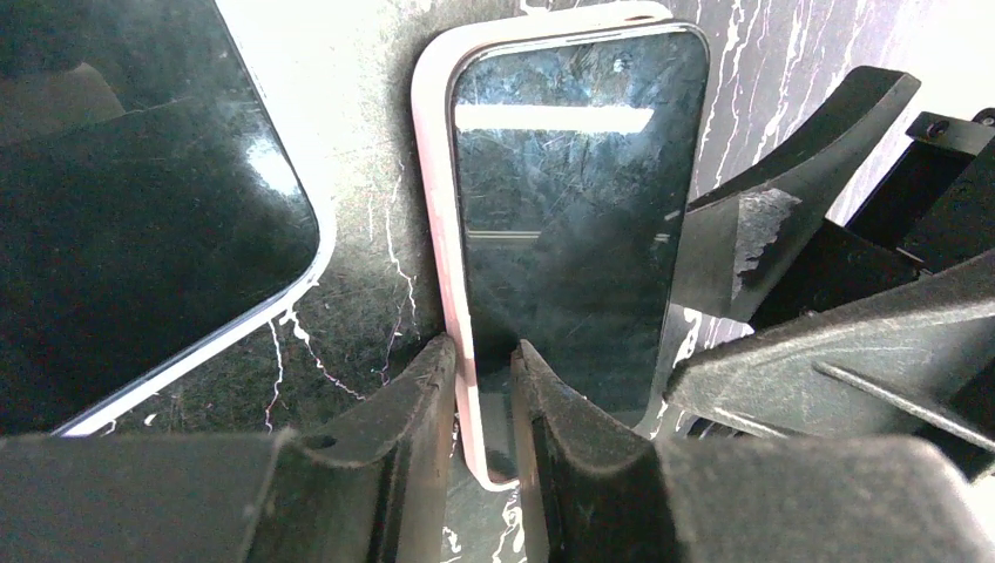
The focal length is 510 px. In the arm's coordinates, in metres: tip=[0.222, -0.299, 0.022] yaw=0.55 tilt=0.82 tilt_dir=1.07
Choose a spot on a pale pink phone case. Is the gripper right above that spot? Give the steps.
Pale pink phone case: at (437, 235)
Where the gripper would land: (480, 346)
Error right in the image ≈ -0.011 m
Error up in the image ≈ 0.039 m
Image right, in the arm's axes = (cos(yaw), sin(yaw)) = (cos(0.55), sin(0.55)) = (0.853, 0.523)
Image up, in the arm's axes = (-sin(yaw), cos(yaw)) = (-0.523, 0.853)
Move = error right × image right + error up × image up = -0.011 × (0.853, 0.523) + 0.039 × (-0.523, 0.853) = (-0.030, 0.028) m
New position = tip + move = (0.222, -0.299) + (-0.030, 0.028) = (0.192, -0.271) m
Distance to move = √((-0.030)² + 0.028²) = 0.041 m
Lined up (within 0.02 m)? 0.041 ≥ 0.02, so no
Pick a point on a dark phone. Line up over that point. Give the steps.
Dark phone: at (575, 211)
Where the gripper would land: (480, 346)
Error right in the image ≈ 0.021 m
Error up in the image ≈ 0.041 m
Image right, in the arm's axes = (cos(yaw), sin(yaw)) = (cos(0.55), sin(0.55)) = (0.853, 0.523)
Image up, in the arm's axes = (-sin(yaw), cos(yaw)) = (-0.523, 0.853)
Move = error right × image right + error up × image up = 0.021 × (0.853, 0.523) + 0.041 × (-0.523, 0.853) = (-0.004, 0.046) m
New position = tip + move = (0.222, -0.299) + (-0.004, 0.046) = (0.218, -0.253) m
Distance to move = √((-0.004)² + 0.046²) = 0.046 m
Lined up before moving (within 0.02 m)? 0.046 ≥ 0.02, so no
